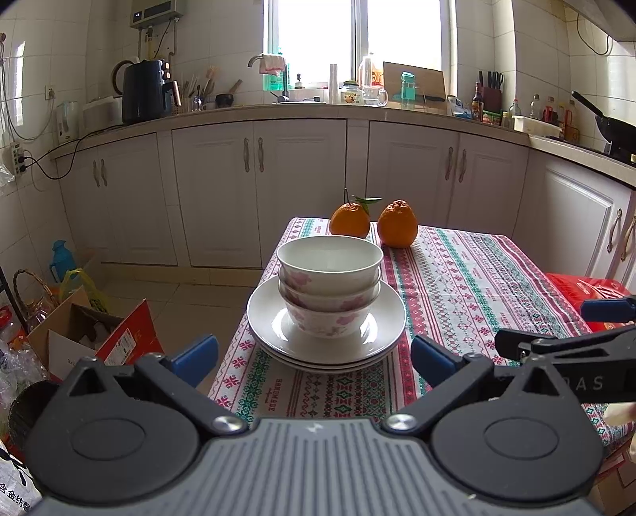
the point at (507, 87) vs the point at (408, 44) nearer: point at (507, 87)
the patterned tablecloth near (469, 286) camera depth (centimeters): 45.6
